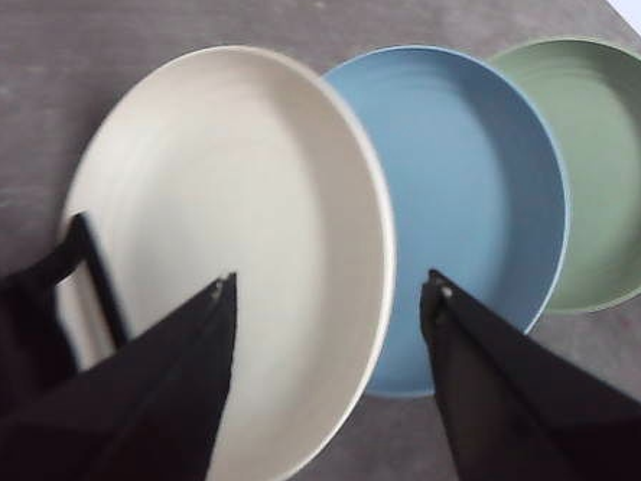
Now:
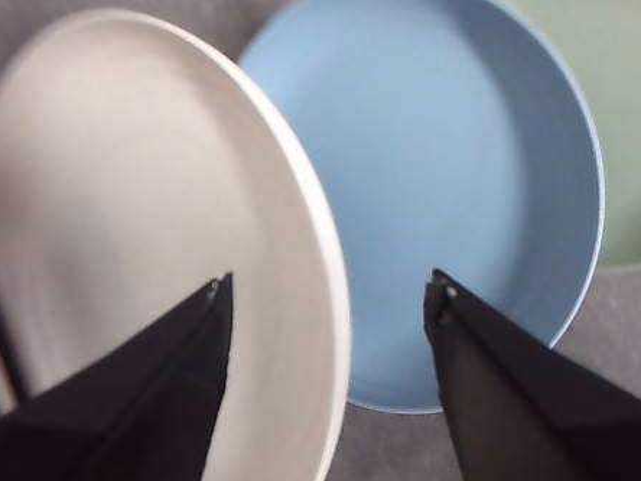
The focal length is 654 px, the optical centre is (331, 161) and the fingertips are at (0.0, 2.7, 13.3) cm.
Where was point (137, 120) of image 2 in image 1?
[224, 136]
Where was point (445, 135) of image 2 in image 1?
[447, 175]
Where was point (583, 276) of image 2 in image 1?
[547, 290]
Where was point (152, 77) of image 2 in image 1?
[241, 101]
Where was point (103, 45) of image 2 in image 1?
[203, 74]
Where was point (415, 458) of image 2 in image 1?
[409, 461]
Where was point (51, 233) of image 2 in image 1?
[141, 228]
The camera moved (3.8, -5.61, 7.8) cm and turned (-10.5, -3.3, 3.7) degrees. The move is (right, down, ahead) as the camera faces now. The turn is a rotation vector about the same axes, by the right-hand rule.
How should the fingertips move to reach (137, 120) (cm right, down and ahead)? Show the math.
Same point in image 1: (224, 136)
Lens distortion: small
Without the rotation = (224, 136) rotated by (10.5, 3.3, -3.7) degrees = (255, 20)
Disparity in x = 255 - 137 = 118 px
Pixels from centre = 255 - 331 = -76 px
Depth = (focal length · move right - pixels from centre · move ahead) / disparity = (654 · 3.8 - (-76) · 7.8) / 118 = (2485.2 - (-592.8)) / 118 = 3078 / 118 = 26.1 cm
Right of the camera = (x - centre x) · depth / focal length = (137 - 331) · 26.1 / 654 = -7.7 cm
Down from the camera = (y - centre y) · depth / focal length = (120 - 161) · 26.1 / 654 = -1.6 cm
From the fingertips = (right, down, depth) - fingertips = (-7.7, -1.6, 26.1) - (0.0, 2.7, 13.3) = (-7.7, -4.3, 12.8) cm
Would closing now pinch that exact spot? no
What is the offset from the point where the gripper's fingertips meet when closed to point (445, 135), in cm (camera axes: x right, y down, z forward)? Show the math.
Same point in image 1: (447, 175)
Lens distortion: small
Without the rotation = (447, 175) rotated by (10.5, 3.3, -3.7) degrees = (485, 45)
Disparity in y = 45 - 135 = -90 px
Pixels from centre = 45 - 161 = -116 px
Depth = (focal length · move down - pixels from centre · move ahead) / disparity = (654 · (-5.61) - (-116) · 7.8) / (-90) = (-3668.94 - (-904.8)) / (-90) = -2764.14 / (-90) = 30.7 cm
Right of the camera = (x - centre x) · depth / focal length = (445 - 331) · 30.7 / 654 = 5.4 cm
Down from the camera = (y - centre y) · depth / focal length = (135 - 161) · 30.7 / 654 = -1.2 cm
From the fingertips = (right, down, depth) - fingertips = (5.4, -1.2, 30.7) - (0.0, 2.7, 13.3) = (5.4, -3.9, 17.4) cm
Would closing now pinch that exact spot? no
